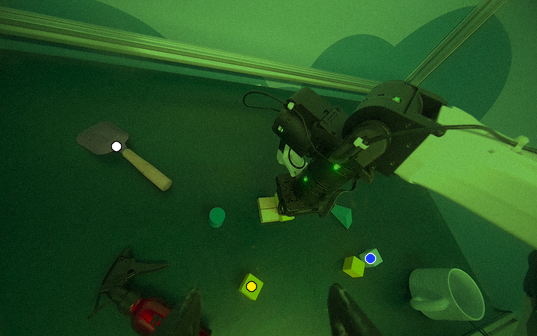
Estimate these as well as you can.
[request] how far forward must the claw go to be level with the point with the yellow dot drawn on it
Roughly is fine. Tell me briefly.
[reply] 0.16 metres or so.
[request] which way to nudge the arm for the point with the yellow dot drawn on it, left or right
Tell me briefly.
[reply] Confirmed: left.
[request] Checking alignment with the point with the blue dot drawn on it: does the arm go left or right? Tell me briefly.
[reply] That's right.
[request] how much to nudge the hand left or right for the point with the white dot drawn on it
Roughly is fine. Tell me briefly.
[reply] 0.28 metres left or so.
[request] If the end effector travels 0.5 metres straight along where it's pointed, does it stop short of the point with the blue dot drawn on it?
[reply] No.
